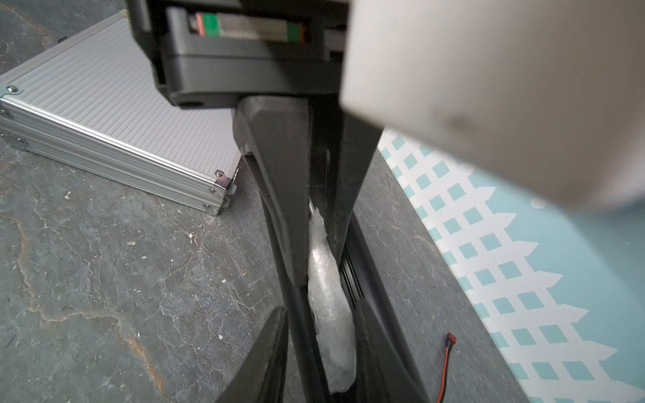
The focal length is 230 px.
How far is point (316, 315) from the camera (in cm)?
9.6
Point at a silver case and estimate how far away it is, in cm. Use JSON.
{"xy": [121, 104], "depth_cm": 24.0}
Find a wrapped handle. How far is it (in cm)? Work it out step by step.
Location: (331, 314)
Edge pixels: (309, 304), (345, 296)
Apparent size = √((345 - 309)² + (304 - 296)²) = 37 px
True size ≈ 1.6 cm
Depth = focal length × true size / apparent size = 230 × 1.6 / 37 = 9.9 cm
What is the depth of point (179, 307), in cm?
23.1
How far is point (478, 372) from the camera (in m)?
0.402
